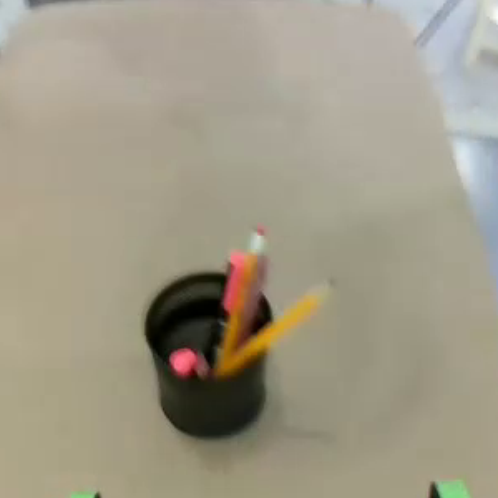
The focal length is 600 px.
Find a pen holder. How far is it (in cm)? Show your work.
Position in the image: (203, 407)
Opposite edges: (189, 276), (224, 435)
Size in pixels = √((224 − 189)² + (435 − 276)²) = 163 px
Real size ≈ 11.7 cm
Depth = focal length × real size / size in pixels = 600 × 11.7 / 163 = 43.1 cm
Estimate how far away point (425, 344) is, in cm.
49.5
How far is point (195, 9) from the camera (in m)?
0.811
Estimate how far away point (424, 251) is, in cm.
55.2
